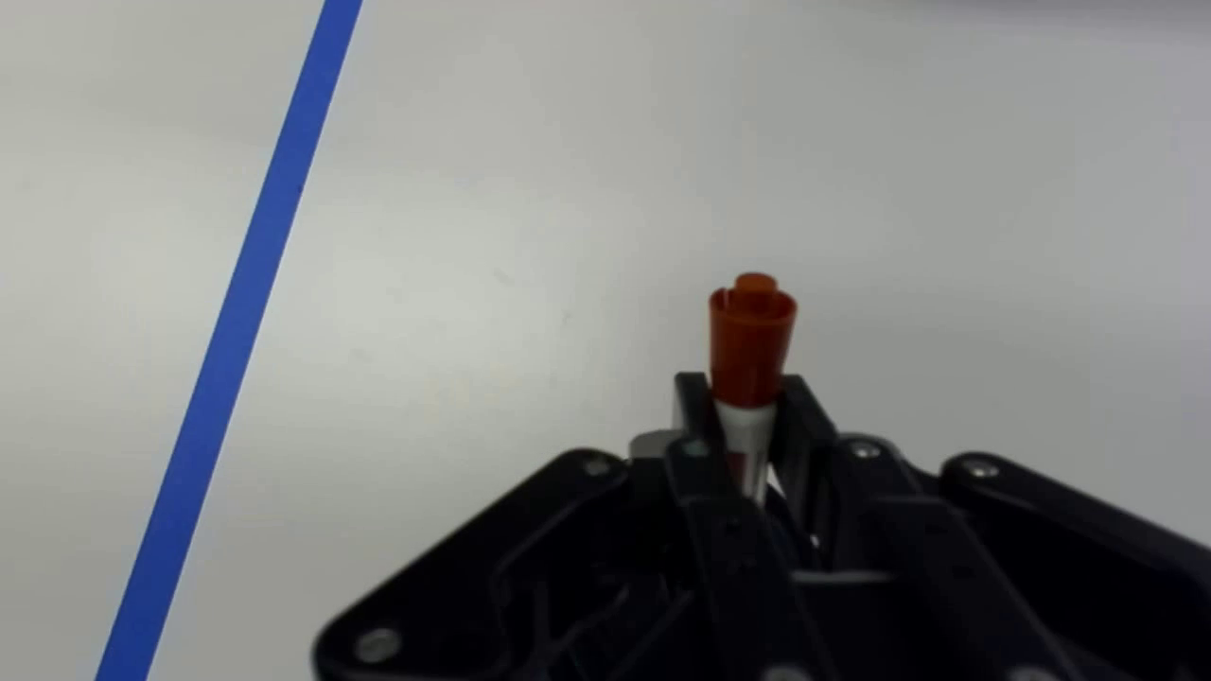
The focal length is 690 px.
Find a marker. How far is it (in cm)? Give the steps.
Position in the image: (754, 308)
Edge pixels: (711, 389), (780, 389)
Apparent span = 780 - 711 = 69 px
Actual span ≈ 1.5 cm
Depth = focal length × actual span / apparent span = 690 × 1.5 / 69 = 15.0 cm
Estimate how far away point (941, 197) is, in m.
0.38
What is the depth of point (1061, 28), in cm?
41.1
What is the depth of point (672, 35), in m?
0.42
